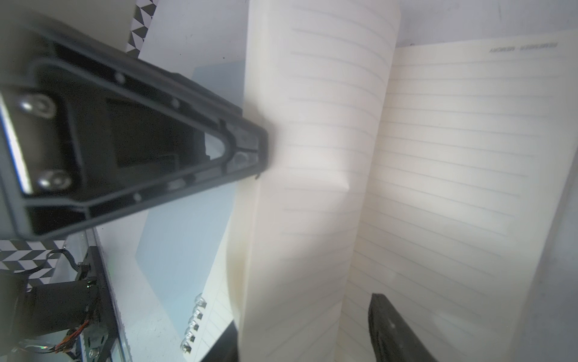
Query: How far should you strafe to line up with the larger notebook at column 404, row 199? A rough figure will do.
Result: Right: 5 cm
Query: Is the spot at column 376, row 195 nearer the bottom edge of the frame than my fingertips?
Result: No
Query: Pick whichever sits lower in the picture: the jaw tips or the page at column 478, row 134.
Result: The jaw tips
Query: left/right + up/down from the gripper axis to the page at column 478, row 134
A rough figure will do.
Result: Right: 8 cm, up: 6 cm
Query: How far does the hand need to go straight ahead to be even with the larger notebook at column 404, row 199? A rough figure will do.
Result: 3 cm
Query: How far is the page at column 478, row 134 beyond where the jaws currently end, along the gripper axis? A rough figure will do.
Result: 3 cm
